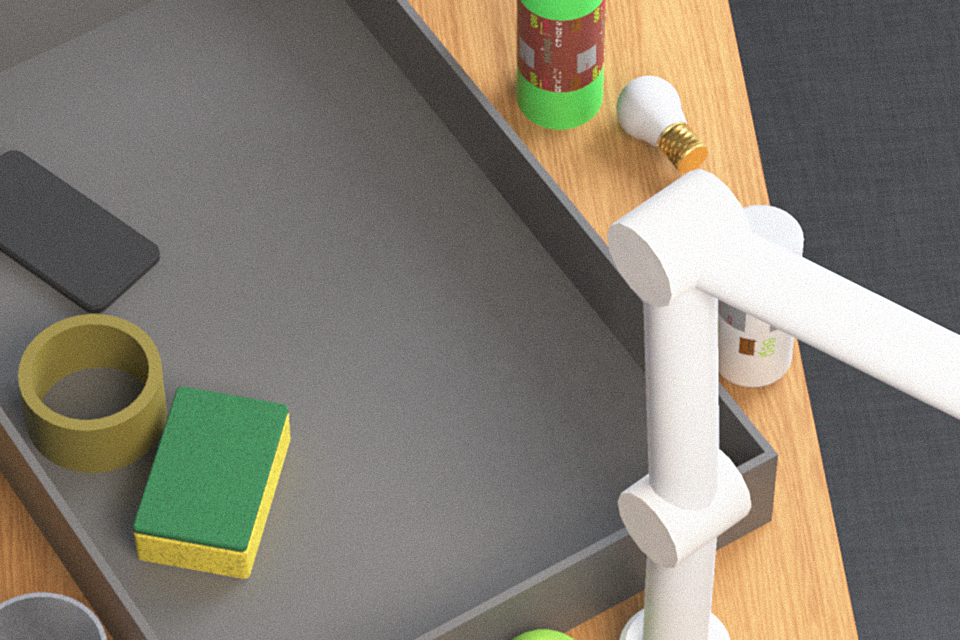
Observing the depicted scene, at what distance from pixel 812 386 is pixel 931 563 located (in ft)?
0.718

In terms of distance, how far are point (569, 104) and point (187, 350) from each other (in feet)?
1.045

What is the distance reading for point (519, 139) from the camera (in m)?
2.617

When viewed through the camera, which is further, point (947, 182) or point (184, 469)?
point (947, 182)

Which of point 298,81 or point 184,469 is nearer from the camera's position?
point 184,469

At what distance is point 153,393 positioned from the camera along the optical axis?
99.39 inches

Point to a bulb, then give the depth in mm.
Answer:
[660, 121], 2676 mm

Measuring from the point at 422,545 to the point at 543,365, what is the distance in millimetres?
161

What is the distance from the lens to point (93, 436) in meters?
2.514

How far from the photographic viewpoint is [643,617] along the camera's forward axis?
2.441m

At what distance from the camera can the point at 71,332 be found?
2.560m

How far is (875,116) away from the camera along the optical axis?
385.8 cm

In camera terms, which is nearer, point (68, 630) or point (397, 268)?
point (68, 630)

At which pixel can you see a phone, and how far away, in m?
(68,236), 2.651 m

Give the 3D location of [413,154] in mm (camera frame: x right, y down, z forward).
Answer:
(-46, -113, 2702)

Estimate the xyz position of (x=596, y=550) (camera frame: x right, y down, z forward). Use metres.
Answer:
(0.072, 0.142, 2.423)

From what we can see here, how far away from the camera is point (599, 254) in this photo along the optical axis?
2567 mm

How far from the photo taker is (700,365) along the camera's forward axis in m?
2.177

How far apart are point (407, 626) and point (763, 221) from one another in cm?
34.1
